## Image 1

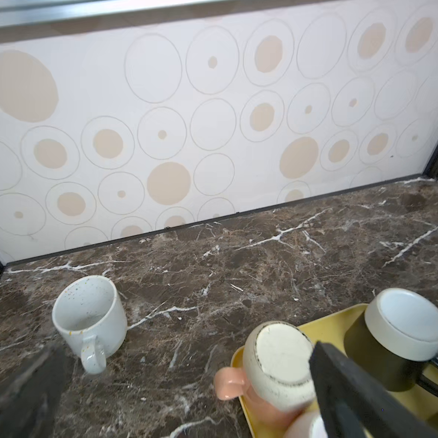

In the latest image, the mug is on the left.
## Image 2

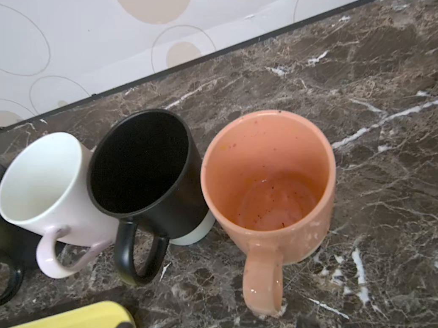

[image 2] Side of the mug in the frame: left.
